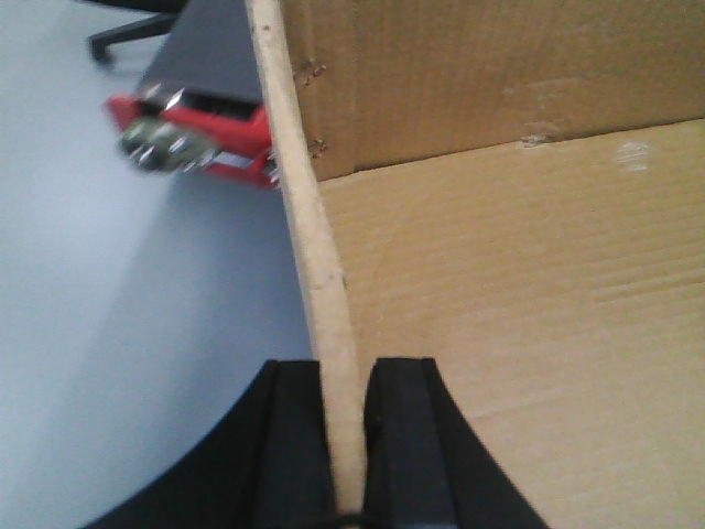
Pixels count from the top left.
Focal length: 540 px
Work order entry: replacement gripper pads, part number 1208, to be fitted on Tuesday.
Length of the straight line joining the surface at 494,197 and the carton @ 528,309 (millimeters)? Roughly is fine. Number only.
72

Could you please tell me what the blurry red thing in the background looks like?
It looks like a piece of red equipment with a greenish-grey metallic part attached to it.

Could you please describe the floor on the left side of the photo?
The floor is a smooth, pale blue-grey surface.

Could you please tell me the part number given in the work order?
Part number 1208.

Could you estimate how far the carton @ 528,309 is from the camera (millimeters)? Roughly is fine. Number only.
295

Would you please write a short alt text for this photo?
A wrist-camera view of dark gripper fingers on either side of the edge of a brown box.

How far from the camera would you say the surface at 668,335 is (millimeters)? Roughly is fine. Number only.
293

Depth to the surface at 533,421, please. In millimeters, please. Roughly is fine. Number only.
268

